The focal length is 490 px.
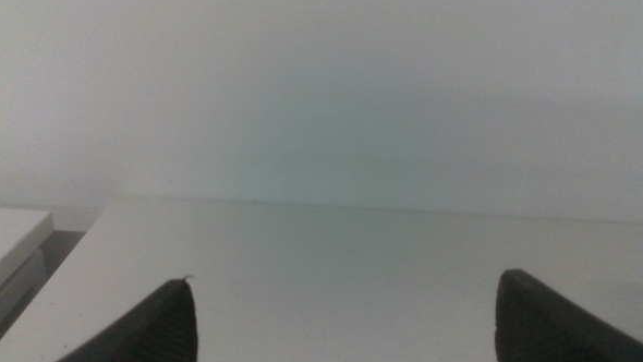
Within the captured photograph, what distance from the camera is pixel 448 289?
1.621ft

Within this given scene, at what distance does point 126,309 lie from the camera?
0.439m

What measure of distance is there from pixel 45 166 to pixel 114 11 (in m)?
0.220

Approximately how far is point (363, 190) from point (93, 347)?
1.864 feet

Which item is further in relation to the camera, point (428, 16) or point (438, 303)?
point (428, 16)

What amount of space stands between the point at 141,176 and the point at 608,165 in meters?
0.603

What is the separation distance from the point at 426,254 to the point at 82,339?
1.148 ft

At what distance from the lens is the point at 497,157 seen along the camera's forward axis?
62.9cm

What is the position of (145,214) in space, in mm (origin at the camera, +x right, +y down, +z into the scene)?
(-212, 40, 602)

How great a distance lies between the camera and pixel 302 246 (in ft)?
1.818

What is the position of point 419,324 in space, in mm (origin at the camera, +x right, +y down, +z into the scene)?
(88, 130, 443)

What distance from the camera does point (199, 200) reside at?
64.6 centimetres

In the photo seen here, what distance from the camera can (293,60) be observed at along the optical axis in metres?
0.576

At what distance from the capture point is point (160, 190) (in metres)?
0.645

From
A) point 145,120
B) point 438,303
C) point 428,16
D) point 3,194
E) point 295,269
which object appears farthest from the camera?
point 3,194

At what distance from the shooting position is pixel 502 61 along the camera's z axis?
579mm

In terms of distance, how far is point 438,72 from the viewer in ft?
1.913

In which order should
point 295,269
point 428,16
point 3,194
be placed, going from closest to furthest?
point 295,269 < point 428,16 < point 3,194

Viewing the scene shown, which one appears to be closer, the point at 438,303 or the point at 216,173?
the point at 438,303

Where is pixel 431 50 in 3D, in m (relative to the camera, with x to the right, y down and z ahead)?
(0.127, -0.151, 0.573)

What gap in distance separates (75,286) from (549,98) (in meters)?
0.559

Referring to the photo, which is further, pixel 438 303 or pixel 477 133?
pixel 477 133

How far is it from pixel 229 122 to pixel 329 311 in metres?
0.274
